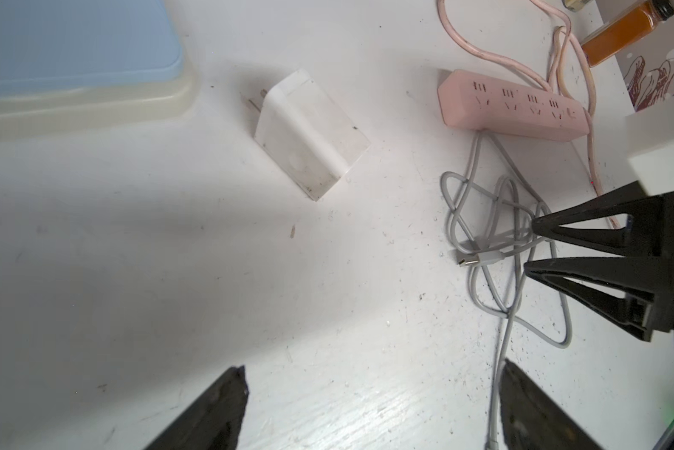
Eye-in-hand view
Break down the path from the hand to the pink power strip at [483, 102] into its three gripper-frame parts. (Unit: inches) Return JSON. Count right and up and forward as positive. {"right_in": 4.4, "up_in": 2.2, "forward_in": 8.9}
